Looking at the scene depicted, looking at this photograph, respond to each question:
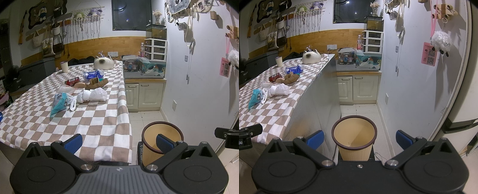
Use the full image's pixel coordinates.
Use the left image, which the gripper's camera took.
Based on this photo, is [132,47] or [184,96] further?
[132,47]

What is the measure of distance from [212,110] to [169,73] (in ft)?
2.62

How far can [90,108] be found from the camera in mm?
389

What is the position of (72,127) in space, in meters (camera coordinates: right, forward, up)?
(-0.140, 0.306, -0.055)

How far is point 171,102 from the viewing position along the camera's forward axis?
1.24 meters

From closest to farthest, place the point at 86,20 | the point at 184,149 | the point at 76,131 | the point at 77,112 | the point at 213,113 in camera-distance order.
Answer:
1. the point at 184,149
2. the point at 76,131
3. the point at 77,112
4. the point at 213,113
5. the point at 86,20

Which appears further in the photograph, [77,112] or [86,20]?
[86,20]

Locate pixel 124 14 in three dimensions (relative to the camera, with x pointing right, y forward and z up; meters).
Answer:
(0.090, 1.378, 1.579)

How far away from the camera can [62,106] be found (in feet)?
1.20

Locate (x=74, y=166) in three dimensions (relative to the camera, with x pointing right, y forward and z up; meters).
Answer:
(-0.029, 0.060, -0.037)

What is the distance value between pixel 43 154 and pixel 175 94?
1.27 metres

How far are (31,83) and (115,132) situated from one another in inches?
81.64

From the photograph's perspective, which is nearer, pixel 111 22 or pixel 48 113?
pixel 48 113

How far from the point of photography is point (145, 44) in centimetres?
131.5

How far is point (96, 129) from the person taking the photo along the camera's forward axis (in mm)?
296

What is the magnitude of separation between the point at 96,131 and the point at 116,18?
6.331 feet

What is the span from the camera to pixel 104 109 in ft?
1.26

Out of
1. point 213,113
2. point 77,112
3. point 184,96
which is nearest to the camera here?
point 77,112

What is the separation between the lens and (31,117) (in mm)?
353

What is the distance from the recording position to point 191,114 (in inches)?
31.70

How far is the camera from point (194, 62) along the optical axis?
0.69 meters

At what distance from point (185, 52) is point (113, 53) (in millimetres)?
1221
